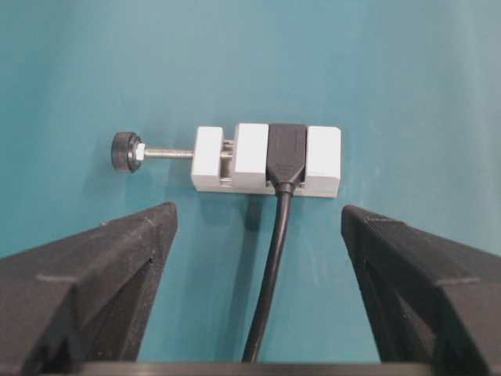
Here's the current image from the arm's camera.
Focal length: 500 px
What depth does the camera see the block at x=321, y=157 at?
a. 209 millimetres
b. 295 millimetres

a

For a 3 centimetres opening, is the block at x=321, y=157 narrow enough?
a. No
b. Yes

b

